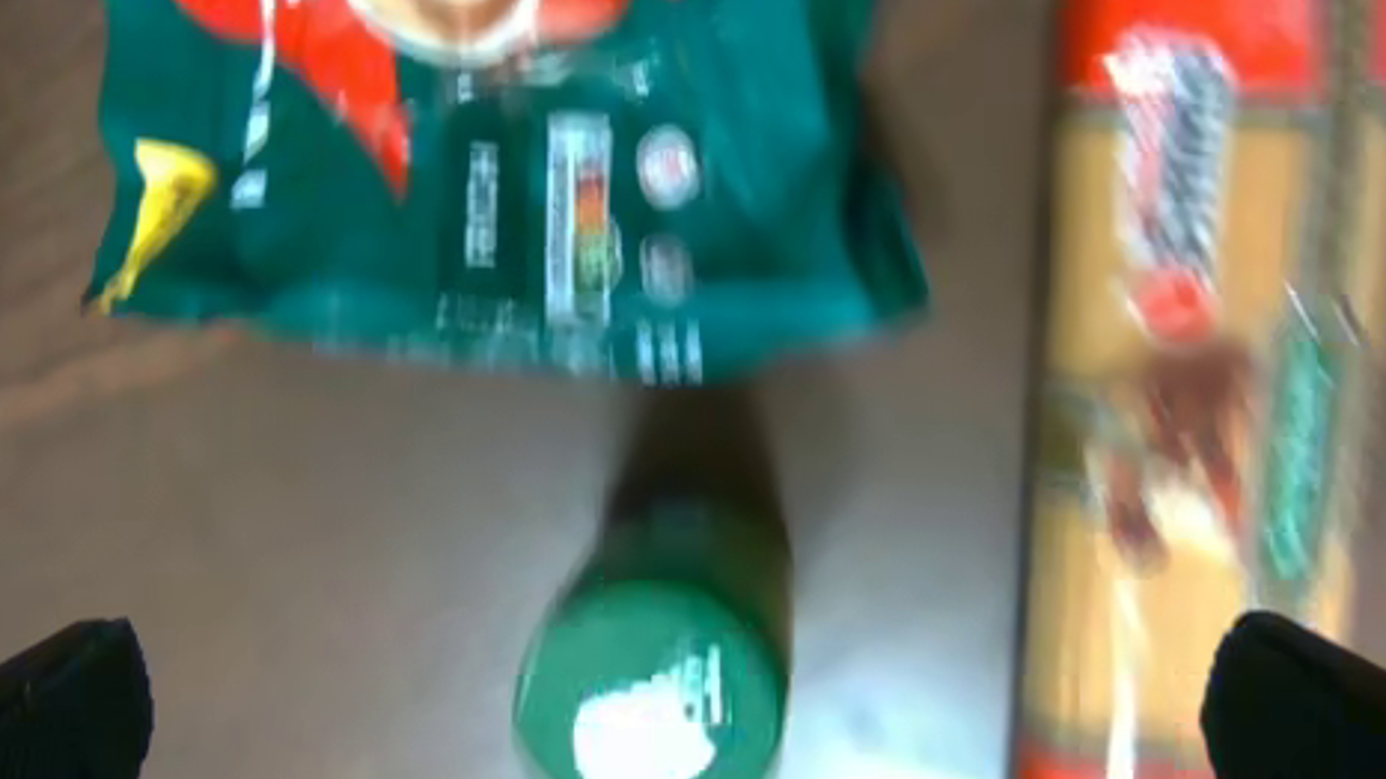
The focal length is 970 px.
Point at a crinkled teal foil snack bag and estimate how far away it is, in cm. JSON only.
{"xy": [492, 31], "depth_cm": 22.7}
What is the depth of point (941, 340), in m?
0.287
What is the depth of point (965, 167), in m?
0.278
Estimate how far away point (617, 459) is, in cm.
30.8
